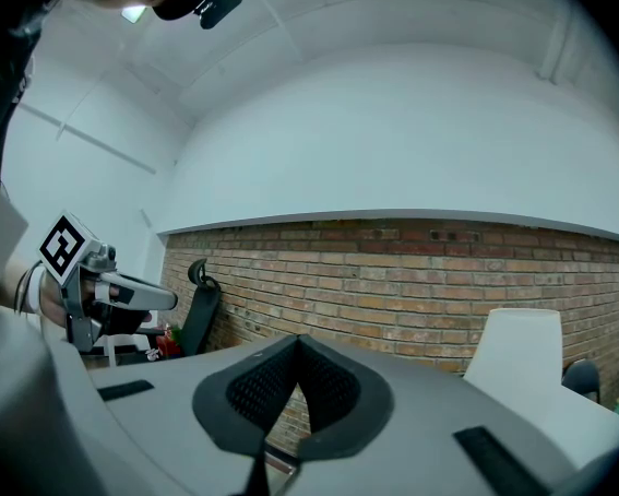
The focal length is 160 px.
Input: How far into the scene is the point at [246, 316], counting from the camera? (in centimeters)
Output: 88.0 centimeters.
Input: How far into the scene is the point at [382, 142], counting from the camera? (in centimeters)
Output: 64.7 centimeters.
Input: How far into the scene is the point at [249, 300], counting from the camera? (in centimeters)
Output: 89.6 centimeters.
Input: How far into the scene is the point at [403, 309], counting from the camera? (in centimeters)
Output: 60.0 centimeters.
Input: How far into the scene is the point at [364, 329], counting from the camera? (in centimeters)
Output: 63.9 centimeters.
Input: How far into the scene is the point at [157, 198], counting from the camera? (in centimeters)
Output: 149.5 centimeters.
